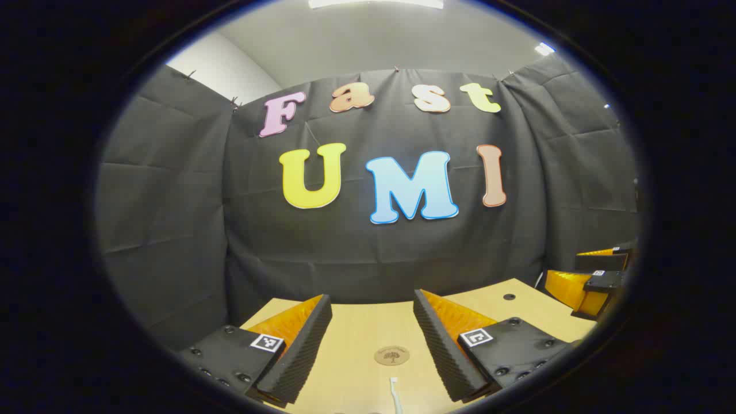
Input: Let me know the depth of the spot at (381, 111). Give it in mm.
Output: 760 millimeters.
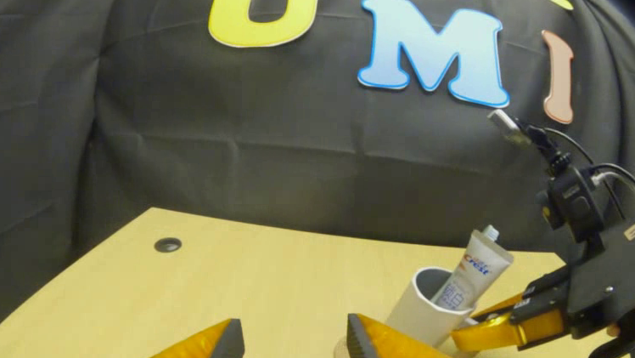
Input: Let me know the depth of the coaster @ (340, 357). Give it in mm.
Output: 275 millimeters.
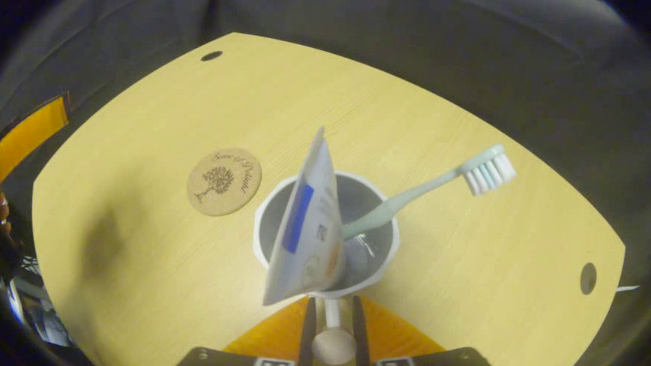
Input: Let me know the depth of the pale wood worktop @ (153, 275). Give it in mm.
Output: 196 millimeters.
